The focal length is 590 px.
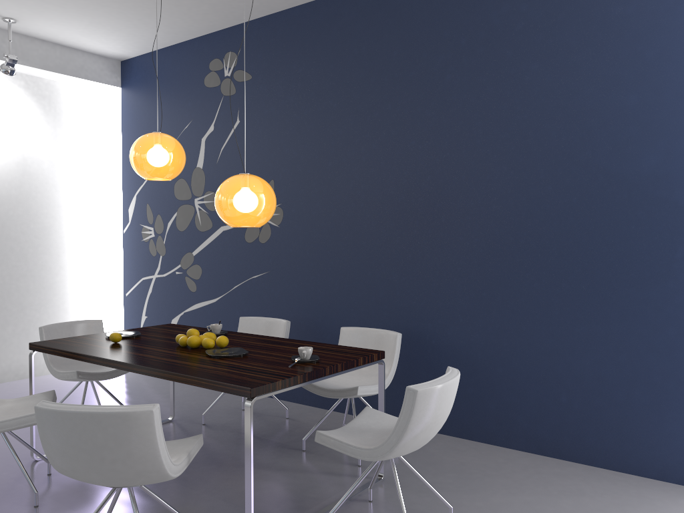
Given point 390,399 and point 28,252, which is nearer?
point 390,399

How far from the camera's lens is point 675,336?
3.50m

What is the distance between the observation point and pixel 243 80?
559 cm

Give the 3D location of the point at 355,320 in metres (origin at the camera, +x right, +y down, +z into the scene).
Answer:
(0.11, 0.53, 4.87)

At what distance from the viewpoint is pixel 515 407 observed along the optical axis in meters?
4.08

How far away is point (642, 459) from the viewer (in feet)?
11.9

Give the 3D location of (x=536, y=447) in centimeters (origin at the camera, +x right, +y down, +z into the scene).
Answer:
(131, 129, 400)

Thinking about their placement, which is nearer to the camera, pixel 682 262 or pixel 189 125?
pixel 682 262

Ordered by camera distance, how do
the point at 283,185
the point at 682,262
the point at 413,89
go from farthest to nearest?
the point at 283,185
the point at 413,89
the point at 682,262

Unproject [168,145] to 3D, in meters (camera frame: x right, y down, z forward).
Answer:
(-1.11, -0.71, 3.81)

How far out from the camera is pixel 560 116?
386 cm

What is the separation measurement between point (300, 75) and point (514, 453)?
3484mm

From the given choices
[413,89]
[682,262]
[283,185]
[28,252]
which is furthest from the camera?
[28,252]

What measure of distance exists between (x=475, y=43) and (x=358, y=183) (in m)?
1.38

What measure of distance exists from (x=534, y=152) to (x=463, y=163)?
51 cm

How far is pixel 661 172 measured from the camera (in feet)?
11.5

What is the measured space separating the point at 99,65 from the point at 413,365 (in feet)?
15.8

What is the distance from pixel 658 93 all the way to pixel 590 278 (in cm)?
117

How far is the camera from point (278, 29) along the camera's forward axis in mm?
5312

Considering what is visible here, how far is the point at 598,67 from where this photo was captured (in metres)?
3.72

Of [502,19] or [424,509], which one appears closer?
[424,509]

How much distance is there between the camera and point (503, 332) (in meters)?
4.12

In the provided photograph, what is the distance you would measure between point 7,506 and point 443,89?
3.82 metres
